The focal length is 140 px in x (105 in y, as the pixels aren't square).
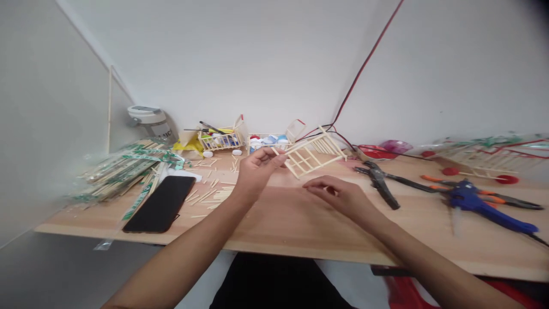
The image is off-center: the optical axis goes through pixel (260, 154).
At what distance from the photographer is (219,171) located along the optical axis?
0.403 meters

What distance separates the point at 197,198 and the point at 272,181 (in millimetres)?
191

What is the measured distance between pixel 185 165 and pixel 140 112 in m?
0.226

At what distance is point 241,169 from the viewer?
236 mm

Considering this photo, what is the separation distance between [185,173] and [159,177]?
6.0cm

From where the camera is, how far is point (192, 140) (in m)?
0.463

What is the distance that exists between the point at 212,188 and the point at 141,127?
0.362m

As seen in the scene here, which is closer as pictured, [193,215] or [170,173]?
[193,215]

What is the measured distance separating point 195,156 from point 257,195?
1.001ft

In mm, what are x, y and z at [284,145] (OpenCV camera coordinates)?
(68, -34, 388)

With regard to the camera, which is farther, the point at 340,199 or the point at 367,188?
the point at 367,188

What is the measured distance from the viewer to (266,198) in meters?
0.316

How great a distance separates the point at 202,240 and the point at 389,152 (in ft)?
1.953

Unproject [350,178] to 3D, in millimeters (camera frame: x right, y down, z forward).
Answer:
(261, 90, 393)

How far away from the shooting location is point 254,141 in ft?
1.339

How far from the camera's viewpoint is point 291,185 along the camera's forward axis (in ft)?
1.131

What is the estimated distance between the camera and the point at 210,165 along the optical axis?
424mm

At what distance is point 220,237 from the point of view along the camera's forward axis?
8.08 inches

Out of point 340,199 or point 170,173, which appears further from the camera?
point 170,173

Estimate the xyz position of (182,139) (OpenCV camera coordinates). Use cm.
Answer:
(-23.8, -5.9, 41.6)

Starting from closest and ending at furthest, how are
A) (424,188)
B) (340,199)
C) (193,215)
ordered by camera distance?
(340,199)
(193,215)
(424,188)

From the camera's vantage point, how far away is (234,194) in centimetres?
22.0

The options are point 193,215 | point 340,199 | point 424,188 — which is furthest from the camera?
point 424,188
